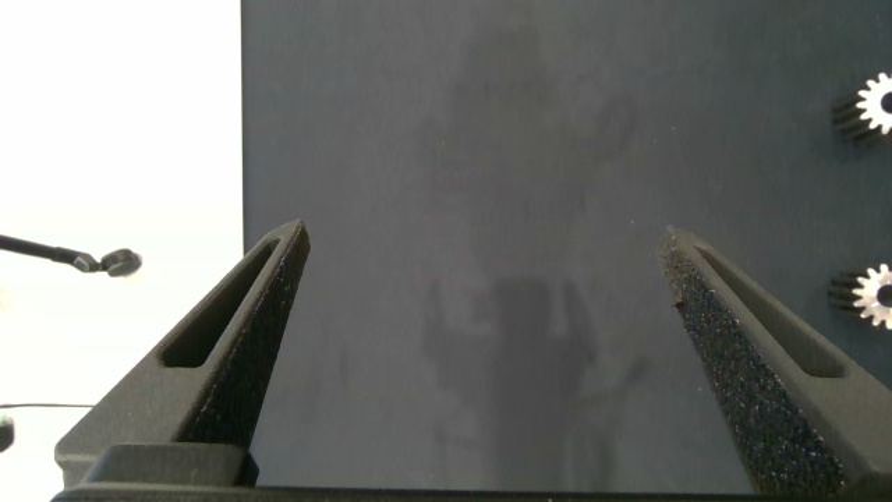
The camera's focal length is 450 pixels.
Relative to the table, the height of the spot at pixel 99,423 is 303 mm.
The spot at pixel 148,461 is 307 mm above the table.
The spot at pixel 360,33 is 0 mm above the table.
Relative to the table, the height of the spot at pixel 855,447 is 286 mm.
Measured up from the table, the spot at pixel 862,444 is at 285 mm.
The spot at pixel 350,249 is 0 mm above the table.
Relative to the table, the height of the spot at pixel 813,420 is 281 mm.
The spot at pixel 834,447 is 285 mm above the table.
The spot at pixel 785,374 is 274 mm above the table.
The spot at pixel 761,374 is 269 mm above the table.
